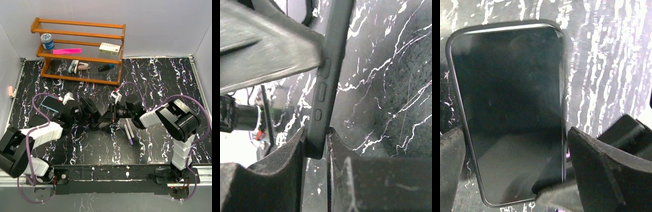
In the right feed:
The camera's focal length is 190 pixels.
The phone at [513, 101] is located 1.3 inches from the end effector's fingertips.
